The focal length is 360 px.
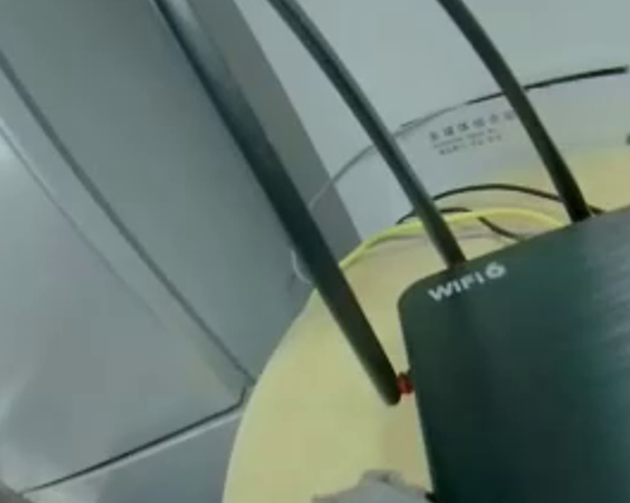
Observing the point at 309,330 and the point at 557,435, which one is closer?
the point at 557,435

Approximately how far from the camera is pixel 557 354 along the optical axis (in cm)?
11.2

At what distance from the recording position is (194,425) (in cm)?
33.4

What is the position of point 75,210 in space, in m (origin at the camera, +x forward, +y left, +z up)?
(0.261, 0.175, 0.039)

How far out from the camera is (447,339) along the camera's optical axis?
0.489 ft

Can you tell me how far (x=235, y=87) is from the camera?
0.137 metres

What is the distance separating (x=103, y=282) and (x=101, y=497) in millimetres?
372

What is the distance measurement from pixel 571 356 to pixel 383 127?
0.139 metres

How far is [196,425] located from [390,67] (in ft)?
1.521

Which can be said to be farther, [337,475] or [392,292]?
[392,292]

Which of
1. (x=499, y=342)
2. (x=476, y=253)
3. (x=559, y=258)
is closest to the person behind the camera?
(x=499, y=342)

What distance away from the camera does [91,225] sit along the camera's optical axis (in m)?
0.271

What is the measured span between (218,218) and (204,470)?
0.989 ft

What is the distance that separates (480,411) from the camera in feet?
0.353

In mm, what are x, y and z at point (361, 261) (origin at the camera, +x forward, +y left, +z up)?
(374, -47, -9)

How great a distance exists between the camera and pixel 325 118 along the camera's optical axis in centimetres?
50.2

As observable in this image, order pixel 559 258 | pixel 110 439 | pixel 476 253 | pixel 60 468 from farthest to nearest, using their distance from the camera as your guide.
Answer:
1. pixel 60 468
2. pixel 110 439
3. pixel 476 253
4. pixel 559 258

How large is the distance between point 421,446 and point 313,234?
0.114 meters

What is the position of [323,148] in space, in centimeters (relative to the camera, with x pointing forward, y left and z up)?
(52.4, -1.0, 14.1)

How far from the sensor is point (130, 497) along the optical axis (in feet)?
1.310

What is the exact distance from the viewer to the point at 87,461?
375 mm

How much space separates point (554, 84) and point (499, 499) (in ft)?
1.541

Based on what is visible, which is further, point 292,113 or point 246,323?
point 292,113
